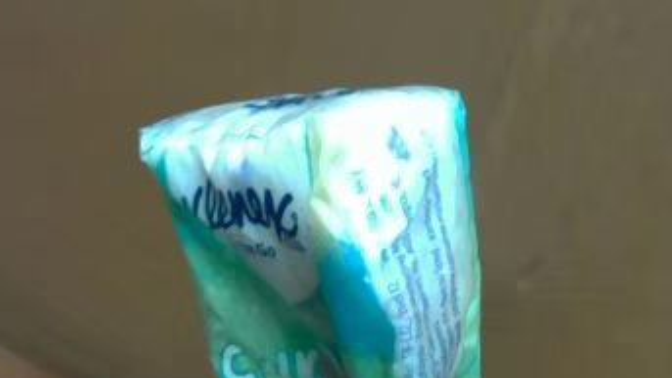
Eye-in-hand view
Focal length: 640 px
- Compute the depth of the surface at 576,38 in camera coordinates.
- 0.238m, roughly.
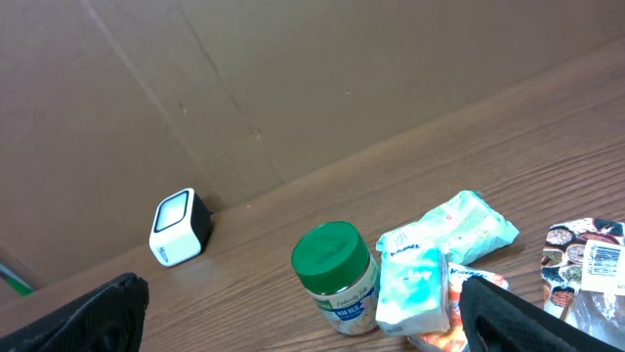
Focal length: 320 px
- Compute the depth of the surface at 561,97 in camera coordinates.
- 0.453m, roughly.
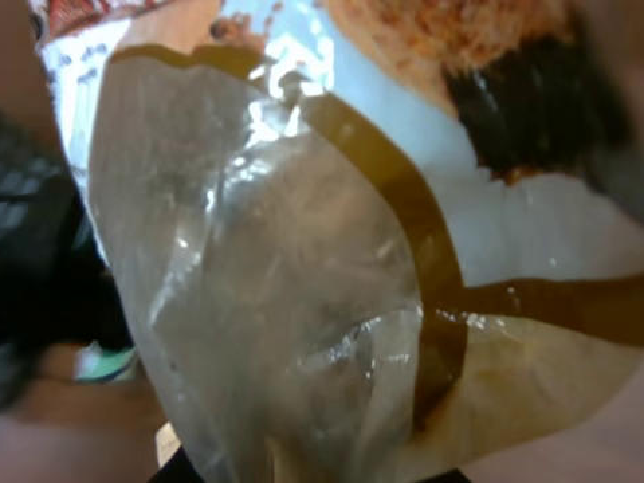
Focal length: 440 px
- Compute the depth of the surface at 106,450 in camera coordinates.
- 0.520m, roughly.
